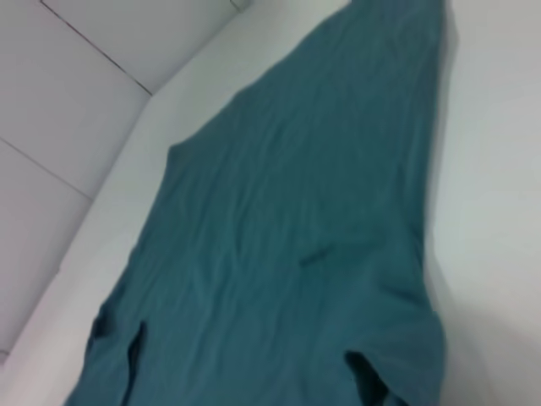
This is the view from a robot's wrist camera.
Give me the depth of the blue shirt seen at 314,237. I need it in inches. 17.0
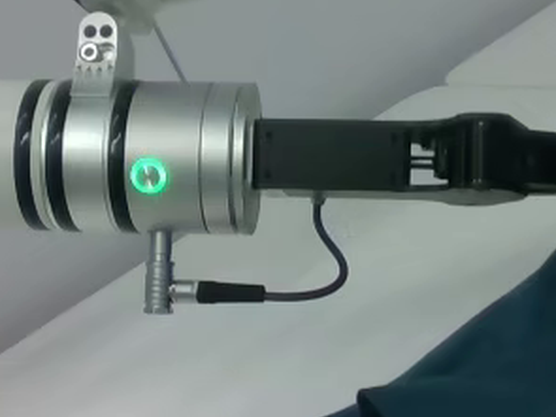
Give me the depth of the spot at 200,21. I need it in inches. 34.4
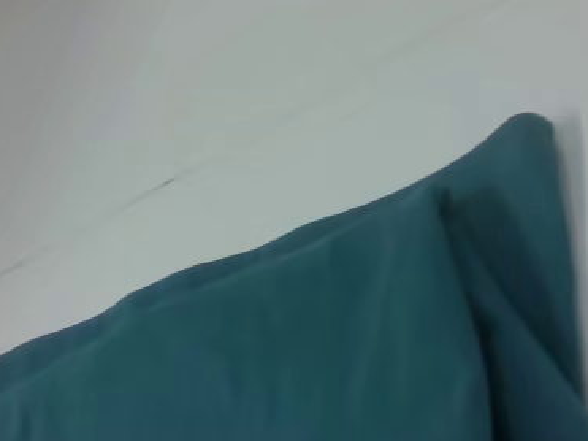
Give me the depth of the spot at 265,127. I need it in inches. 18.9
